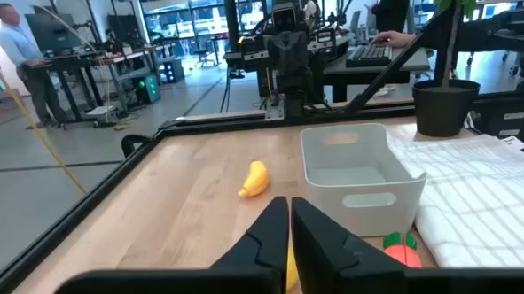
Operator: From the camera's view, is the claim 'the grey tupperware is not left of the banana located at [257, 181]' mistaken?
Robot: No
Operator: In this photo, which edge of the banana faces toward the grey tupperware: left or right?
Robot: Right
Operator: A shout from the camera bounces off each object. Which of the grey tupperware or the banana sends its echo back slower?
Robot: The banana
